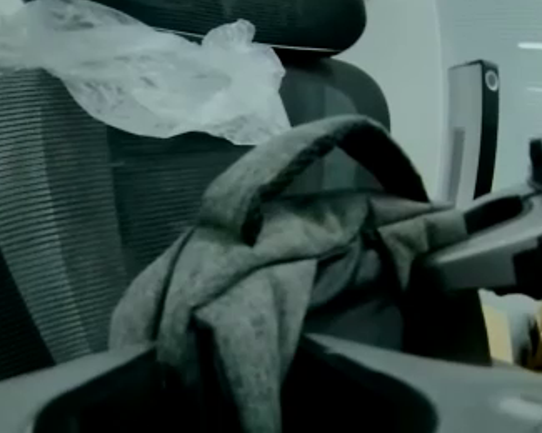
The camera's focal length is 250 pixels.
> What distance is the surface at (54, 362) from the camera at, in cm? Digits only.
13.2
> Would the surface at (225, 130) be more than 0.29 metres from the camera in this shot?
no
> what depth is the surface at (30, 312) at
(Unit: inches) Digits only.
4.9
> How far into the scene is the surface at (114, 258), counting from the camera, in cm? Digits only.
15.9
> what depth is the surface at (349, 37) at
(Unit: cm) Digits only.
26.8
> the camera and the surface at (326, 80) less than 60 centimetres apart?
yes
